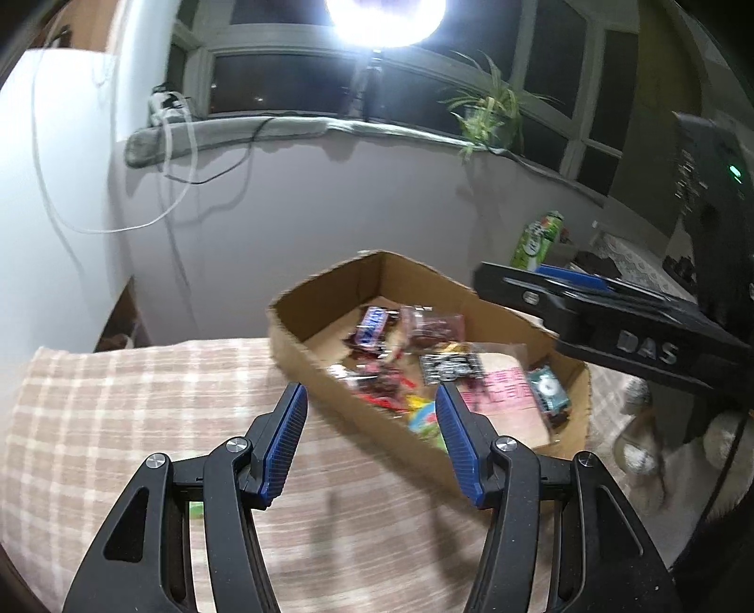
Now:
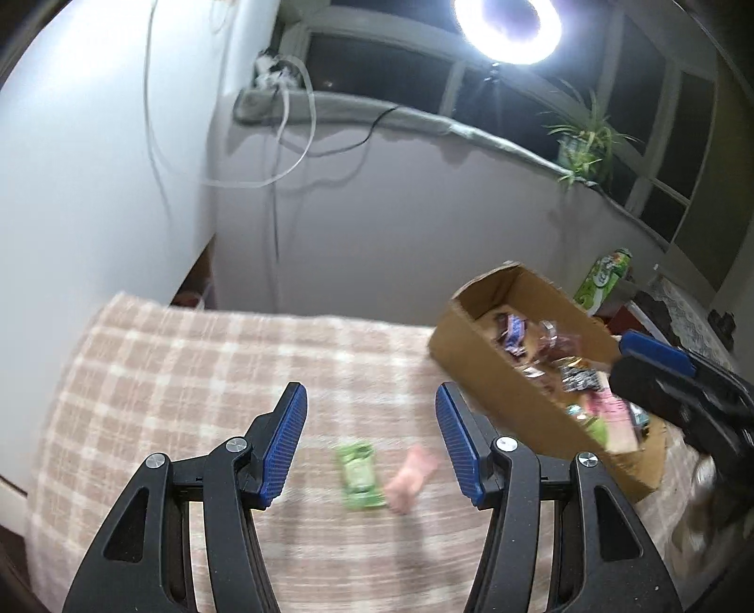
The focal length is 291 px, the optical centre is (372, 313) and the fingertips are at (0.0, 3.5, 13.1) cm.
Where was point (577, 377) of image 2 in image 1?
[443, 367]
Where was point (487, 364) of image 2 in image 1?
[308, 370]
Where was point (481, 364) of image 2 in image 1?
[304, 370]
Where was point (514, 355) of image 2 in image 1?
[369, 352]
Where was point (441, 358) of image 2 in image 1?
[283, 367]
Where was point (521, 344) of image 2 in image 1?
[382, 338]
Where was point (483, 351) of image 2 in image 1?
[298, 357]
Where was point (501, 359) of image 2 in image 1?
[312, 363]
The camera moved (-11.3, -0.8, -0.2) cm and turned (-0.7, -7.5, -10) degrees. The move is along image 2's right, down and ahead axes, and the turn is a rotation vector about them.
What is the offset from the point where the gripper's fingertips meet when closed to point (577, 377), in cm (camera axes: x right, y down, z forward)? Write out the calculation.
Same point in image 1: (443, 367)
Lens distortion: too large to triangulate
Depth ≈ 21.2 cm
Right of the camera ≈ 18.8 cm
Down from the camera ≈ 5.9 cm
From the fingertips = (right, down, depth) - fingertips = (18.8, 5.9, 21.2) - (0.0, 3.5, 13.1) = (18.8, 2.4, 8.1) cm
If I closed now, would that point be between the fingertips? no
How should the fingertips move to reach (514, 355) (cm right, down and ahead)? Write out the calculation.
Same point in image 1: (369, 352)
Lens distortion: too large to triangulate
Depth ≈ 25.9 cm
Right of the camera ≈ 14.0 cm
Down from the camera ≈ 4.1 cm
From the fingertips = (right, down, depth) - fingertips = (14.0, 4.1, 25.9) - (0.0, 3.5, 13.1) = (14.0, 0.6, 12.8) cm
If I closed now, would that point be between the fingertips? no
